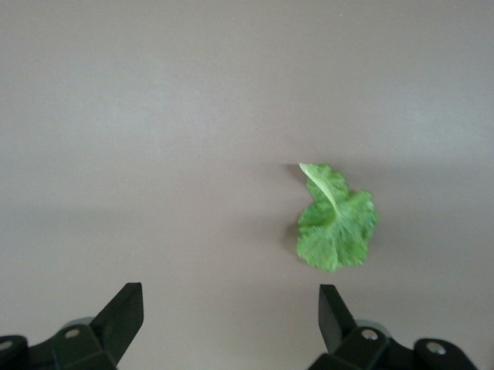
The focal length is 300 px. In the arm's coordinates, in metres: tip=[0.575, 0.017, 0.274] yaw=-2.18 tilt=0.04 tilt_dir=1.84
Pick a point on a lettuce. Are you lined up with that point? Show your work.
Lettuce: at (336, 225)
Going straight down, the gripper lands at: (247, 208)
Error right in the picture ~ 0.127 m
Error up in the picture ~ -0.023 m
Picture right, in the arm's axes = (cos(yaw), sin(yaw)) = (cos(-2.18), sin(-2.18)) = (-0.572, -0.820)
Picture up, in the arm's axes = (-sin(yaw), cos(yaw)) = (0.820, -0.572)
Move = error right * picture right + error up * picture up = 0.127 * (-0.572, -0.820) + (-0.023) * (0.820, -0.572) = (-0.092, -0.091) m
Target = tip + move = (0.575, 0.017) + (-0.092, -0.091) = (0.483, -0.074) m
Distance to move = sqrt((-0.092)**2 + (-0.091)**2) = 0.129 m
Lined up (within 0.02 m)? 0.129 >= 0.02, so no
